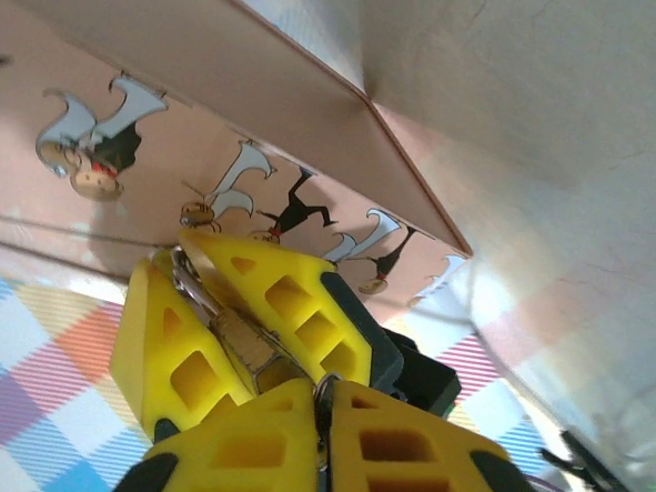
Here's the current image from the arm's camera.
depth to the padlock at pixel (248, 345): 10.0cm
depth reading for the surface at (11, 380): 62.6cm
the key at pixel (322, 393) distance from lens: 8.2cm
